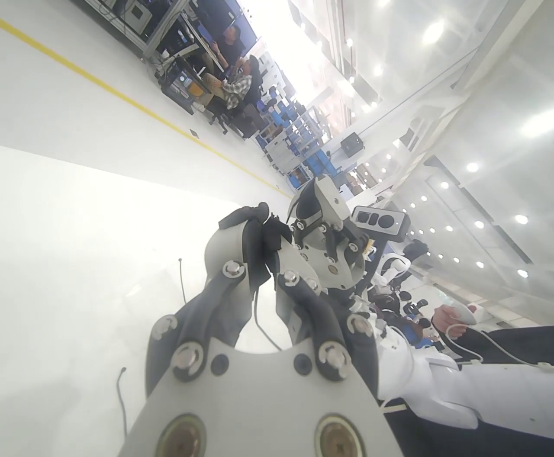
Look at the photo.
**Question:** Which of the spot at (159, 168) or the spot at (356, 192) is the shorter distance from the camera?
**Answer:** the spot at (159, 168)

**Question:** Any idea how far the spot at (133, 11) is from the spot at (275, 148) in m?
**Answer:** 4.03 meters

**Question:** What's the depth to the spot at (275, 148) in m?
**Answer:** 5.74 meters

